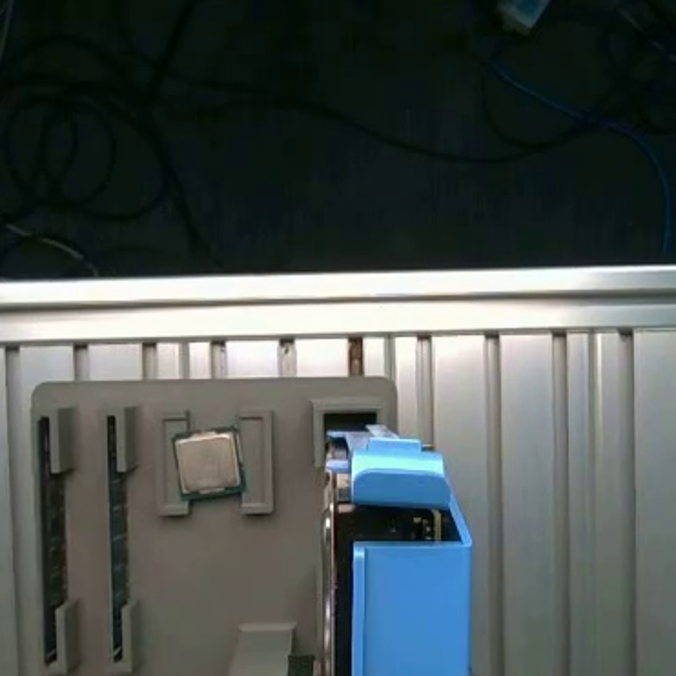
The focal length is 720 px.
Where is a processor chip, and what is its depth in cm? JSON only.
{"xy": [208, 458], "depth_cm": 39.9}
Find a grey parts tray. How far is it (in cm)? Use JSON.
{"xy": [215, 582], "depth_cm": 41.2}
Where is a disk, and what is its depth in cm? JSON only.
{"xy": [409, 593], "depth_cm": 11.3}
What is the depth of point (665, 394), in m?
0.425
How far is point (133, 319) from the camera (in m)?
0.416
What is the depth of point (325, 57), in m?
1.232
